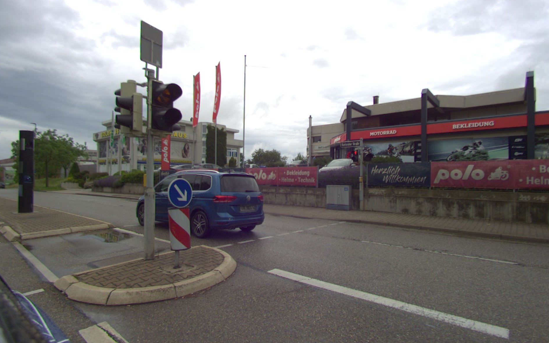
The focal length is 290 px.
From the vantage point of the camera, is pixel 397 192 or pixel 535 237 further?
pixel 397 192

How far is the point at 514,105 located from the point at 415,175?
2667 cm

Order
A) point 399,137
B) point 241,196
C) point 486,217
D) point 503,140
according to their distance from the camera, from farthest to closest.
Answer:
point 399,137 > point 503,140 > point 486,217 > point 241,196

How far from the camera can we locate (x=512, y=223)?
9.46 meters

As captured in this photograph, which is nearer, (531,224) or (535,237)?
(535,237)

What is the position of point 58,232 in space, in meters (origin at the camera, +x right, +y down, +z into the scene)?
(-5.43, 1.50, 7.26)

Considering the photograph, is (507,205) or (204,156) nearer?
(507,205)

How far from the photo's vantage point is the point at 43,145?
4061 centimetres

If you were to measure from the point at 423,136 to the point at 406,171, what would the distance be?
16.7 metres

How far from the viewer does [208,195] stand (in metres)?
4.35

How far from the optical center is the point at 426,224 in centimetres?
961

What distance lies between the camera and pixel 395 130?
2777 centimetres

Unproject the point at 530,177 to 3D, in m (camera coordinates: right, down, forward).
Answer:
(8.20, 0.18, 9.46)

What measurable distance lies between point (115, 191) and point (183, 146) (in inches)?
1203

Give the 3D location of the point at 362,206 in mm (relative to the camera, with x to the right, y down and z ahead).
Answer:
(3777, 1446, 12627)

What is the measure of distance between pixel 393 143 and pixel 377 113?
754 centimetres

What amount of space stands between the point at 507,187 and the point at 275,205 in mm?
8339

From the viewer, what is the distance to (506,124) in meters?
22.6

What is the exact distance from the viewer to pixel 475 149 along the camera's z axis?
79.4ft

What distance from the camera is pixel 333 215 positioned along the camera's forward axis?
12.2m

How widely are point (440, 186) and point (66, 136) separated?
79.6 meters

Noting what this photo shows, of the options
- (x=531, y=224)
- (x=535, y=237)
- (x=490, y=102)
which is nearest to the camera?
(x=535, y=237)

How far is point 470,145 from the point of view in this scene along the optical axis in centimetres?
2449
